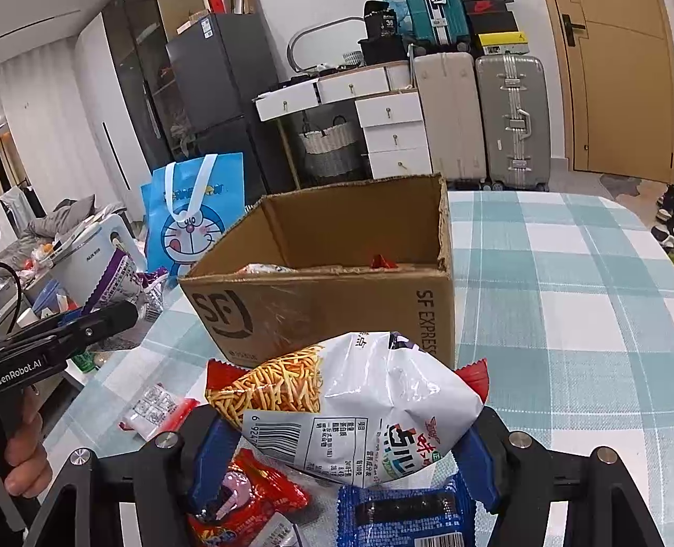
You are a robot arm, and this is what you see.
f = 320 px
Question: Point to a red packet, then give the depth in mm.
Answer: <243, 509>, 152 mm

Question: Given 2000 mm, is the spot at pixel <402, 49> nearer the camera than that? (Y/N)
Answer: Y

Question: Is the spot at pixel <435, 356> at less than 100 mm from the camera? (Y/N)
Answer: N

Question: Find the depth of the box at <327, 300>. Report lengths in mm. Number only.
Answer: 204

Question: what depth is the blue packet at <400, 530> at
Report lengths in mm. Number only.
Answer: 126

Question: depth from camera for the tablecloth at <564, 300>
Report lengths in mm. Number only.
Answer: 265

